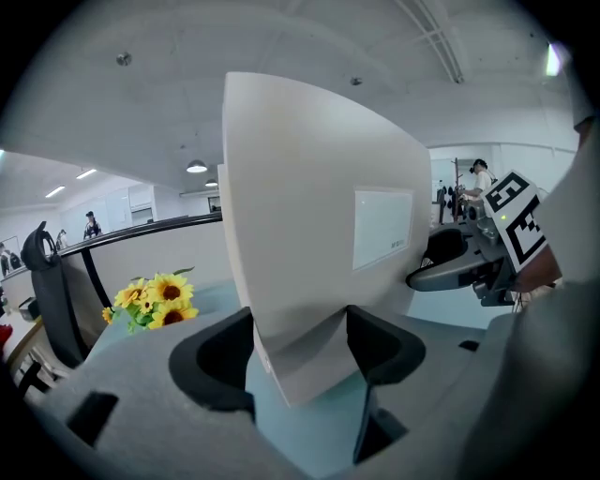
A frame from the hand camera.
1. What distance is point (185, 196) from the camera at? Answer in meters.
5.490 m.
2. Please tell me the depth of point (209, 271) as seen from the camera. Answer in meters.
0.485 m.
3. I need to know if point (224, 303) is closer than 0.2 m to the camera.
No.
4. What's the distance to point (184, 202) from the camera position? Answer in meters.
5.419 m.
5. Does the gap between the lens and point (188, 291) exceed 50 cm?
No.
